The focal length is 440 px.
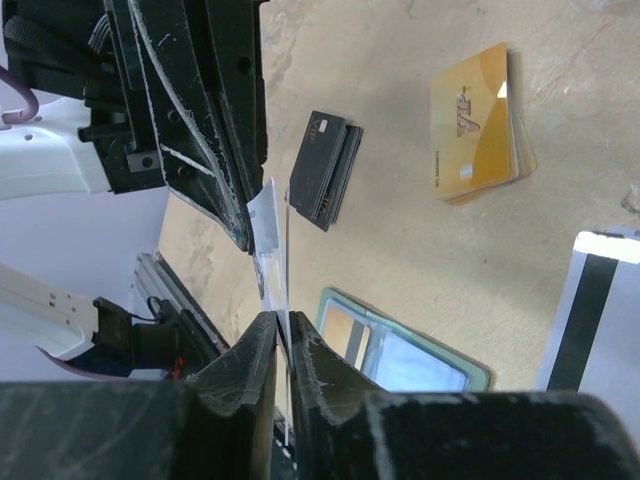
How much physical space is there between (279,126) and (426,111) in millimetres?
206

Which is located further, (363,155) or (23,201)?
(23,201)

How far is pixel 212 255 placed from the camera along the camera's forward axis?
1.887 ft

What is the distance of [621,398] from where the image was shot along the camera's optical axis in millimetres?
193

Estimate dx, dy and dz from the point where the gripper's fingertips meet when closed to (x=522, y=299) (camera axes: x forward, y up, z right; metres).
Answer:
(0.098, -0.004, 0.124)

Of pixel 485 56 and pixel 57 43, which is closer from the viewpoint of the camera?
pixel 57 43

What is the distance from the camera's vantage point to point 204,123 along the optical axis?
183 millimetres

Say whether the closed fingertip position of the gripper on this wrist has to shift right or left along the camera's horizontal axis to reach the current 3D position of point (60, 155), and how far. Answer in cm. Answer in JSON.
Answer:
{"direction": "left", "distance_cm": 16.7}

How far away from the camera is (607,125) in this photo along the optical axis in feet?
0.739

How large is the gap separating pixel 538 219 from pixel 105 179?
288 millimetres

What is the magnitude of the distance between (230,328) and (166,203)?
1.367 ft

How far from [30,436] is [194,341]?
22.08 inches

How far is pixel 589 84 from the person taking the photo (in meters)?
0.234

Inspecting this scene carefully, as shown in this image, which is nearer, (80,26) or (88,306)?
(80,26)

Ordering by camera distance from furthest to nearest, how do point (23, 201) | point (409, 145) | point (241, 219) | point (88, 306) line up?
1. point (23, 201)
2. point (88, 306)
3. point (409, 145)
4. point (241, 219)

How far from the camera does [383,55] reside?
0.362 metres

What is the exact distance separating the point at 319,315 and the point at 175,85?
238 mm

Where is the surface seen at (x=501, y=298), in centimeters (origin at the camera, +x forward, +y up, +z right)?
(25.4, -3.3, 10.3)

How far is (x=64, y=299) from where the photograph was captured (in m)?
0.473

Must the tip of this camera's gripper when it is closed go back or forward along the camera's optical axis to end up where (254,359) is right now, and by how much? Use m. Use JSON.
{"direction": "back", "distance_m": 0.054}

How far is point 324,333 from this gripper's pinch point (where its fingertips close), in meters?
0.215

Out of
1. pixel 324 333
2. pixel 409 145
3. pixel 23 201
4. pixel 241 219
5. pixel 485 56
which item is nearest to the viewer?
pixel 241 219

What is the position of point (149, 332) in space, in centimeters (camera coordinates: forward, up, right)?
(56.9, -12.5, -23.1)

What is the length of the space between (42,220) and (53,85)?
1.817 feet

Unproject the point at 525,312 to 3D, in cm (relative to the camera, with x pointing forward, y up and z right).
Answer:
(24.3, -3.9, 11.1)

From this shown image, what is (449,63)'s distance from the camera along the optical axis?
308 mm

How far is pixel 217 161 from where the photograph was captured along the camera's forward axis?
0.594 ft
